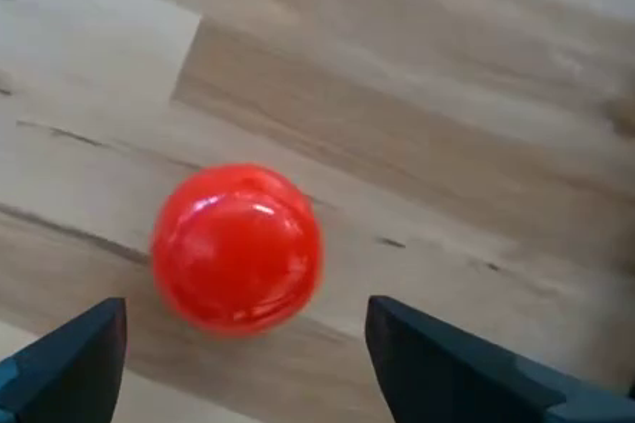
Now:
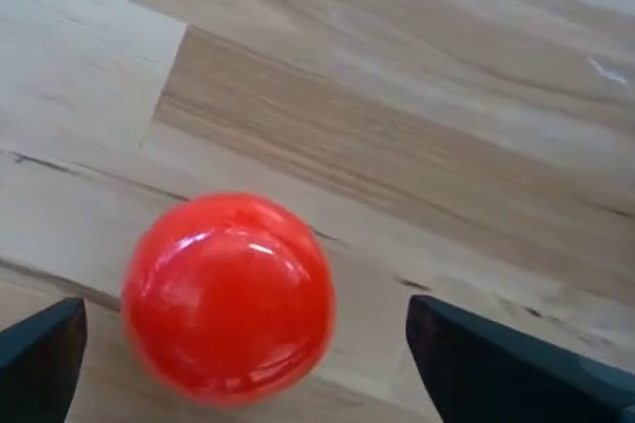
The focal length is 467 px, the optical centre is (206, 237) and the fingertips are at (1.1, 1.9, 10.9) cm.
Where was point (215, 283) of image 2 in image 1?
[225, 238]
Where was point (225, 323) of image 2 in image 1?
[233, 270]
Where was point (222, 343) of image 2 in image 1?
[231, 284]
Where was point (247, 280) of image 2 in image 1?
[251, 235]
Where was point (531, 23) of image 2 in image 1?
[501, 18]
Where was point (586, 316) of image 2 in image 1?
[538, 269]
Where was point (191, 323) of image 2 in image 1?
[206, 270]
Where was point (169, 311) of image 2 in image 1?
[189, 260]
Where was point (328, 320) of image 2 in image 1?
[317, 269]
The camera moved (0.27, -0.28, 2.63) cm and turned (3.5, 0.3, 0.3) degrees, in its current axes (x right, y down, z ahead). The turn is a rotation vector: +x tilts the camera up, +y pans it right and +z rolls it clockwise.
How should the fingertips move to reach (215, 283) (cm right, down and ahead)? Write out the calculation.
In image 1: (225, 238)
Lens distortion: small
Corrected for the turn = (225, 238) rotated by (-3.5, -0.3, -0.3) degrees = (223, 266)
Parallax in y = 266 − 283 = -17 px
Pixels from centre = 266 − 237 = 29 px
Depth = (focal length × move down − pixels from centre × move ahead) ÷ parallax = (467 × (-0.28) − 29 × 2.63) ÷ (-17) = (-130.76 − 76.27) ÷ (-17) = -207.03 ÷ (-17) = 12.2 cm
Right of the camera = (x − centre x) × depth ÷ focal length = (215 − 206) × 12.2 ÷ 467 = 0.2 cm
Down from the camera = (y − centre y) × depth ÷ focal length = (283 − 237) × 12.2 ÷ 467 = 1.2 cm
Offset = (right, down, depth) − fingertips = (0.2, 1.2, 12.2) − (1.1, 1.9, 10.9) = (-0.9, -0.7, 1.3) cm
If I closed now, would that point be between the fingertips? maybe
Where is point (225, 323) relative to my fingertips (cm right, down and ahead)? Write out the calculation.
In image 1: (233, 270)
Lens distortion: small
Corrected for the turn = (233, 270) rotated by (-3.5, -0.3, -0.3) degrees = (231, 299)
Parallax in y = 299 − 323 = -24 px
Pixels from centre = 299 − 237 = 62 px
Depth = (focal length × move down − pixels from centre × move ahead) ÷ parallax = (467 × (-0.28) − 62 × 2.63) ÷ (-24) = (-130.76 − 163.06) ÷ (-24) = -293.82 ÷ (-24) = 12.2 cm
Right of the camera = (x − centre x) × depth ÷ focal length = (225 − 206) × 12.2 ÷ 467 = 0.5 cm
Down from the camera = (y − centre y) × depth ÷ focal length = (323 − 237) × 12.2 ÷ 467 = 2.2 cm
Offset = (right, down, depth) − fingertips = (0.5, 2.2, 12.2) − (1.1, 1.9, 10.9) = (-0.6, 0.3, 1.3) cm
If I closed now, would that point be between the fingertips? maybe
